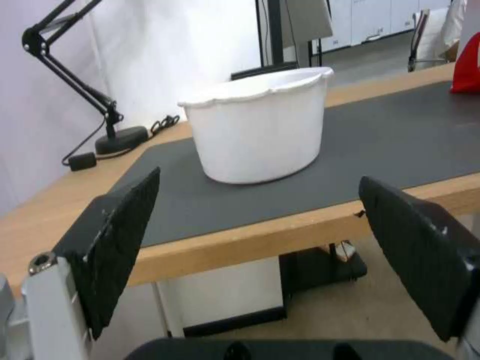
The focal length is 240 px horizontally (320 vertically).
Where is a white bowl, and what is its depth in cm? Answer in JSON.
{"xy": [257, 125], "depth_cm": 29.6}
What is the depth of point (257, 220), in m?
0.28
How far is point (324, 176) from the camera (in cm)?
32.2
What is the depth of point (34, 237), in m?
0.33
